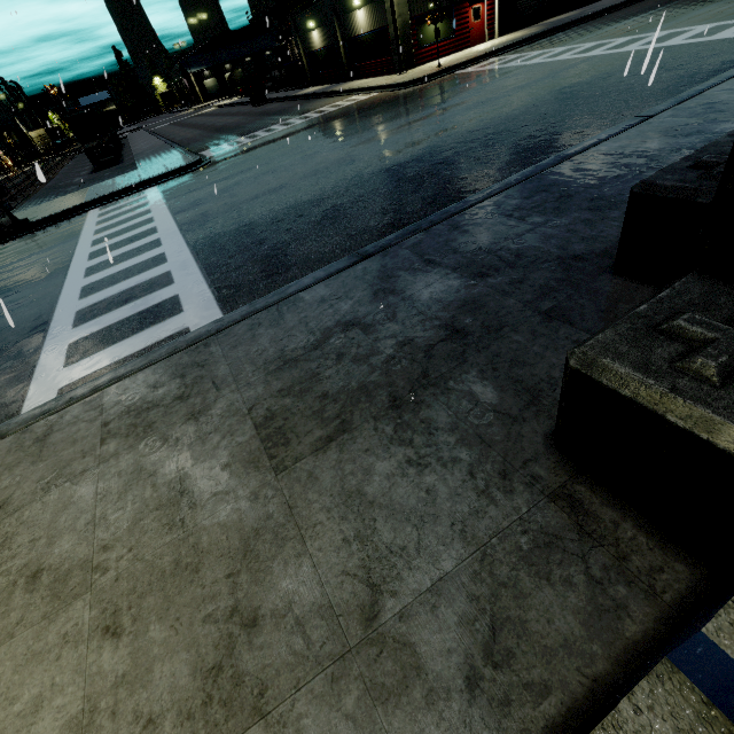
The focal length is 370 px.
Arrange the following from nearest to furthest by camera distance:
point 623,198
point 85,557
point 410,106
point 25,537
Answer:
1. point 85,557
2. point 25,537
3. point 623,198
4. point 410,106

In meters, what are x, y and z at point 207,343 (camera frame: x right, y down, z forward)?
(-1.95, -0.29, 4.47)

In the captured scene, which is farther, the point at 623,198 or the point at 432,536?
the point at 623,198

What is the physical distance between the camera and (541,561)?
196cm

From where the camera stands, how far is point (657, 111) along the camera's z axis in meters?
6.61

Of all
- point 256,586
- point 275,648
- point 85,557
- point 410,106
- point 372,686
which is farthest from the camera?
point 410,106

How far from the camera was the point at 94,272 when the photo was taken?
8.67 meters

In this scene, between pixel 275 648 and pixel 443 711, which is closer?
pixel 443 711

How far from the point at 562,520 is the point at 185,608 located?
2.29m

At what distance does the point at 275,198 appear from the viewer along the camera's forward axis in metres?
9.59

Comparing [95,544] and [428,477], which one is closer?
[428,477]

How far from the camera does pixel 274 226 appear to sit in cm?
797

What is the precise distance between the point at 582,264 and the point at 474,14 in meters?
30.8

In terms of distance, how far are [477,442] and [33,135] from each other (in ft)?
331

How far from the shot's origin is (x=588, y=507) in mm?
2096

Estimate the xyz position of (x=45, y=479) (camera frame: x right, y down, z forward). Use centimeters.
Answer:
(-295, 104, 337)

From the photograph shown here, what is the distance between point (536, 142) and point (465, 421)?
25.9 feet

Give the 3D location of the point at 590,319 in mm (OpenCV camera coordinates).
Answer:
(1946, -415, 3201)

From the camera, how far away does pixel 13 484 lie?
3.43m

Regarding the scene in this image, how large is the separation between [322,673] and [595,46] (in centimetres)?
2190

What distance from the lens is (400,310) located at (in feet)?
13.1

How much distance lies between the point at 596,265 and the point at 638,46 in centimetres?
1549

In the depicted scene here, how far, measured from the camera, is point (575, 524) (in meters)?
2.05
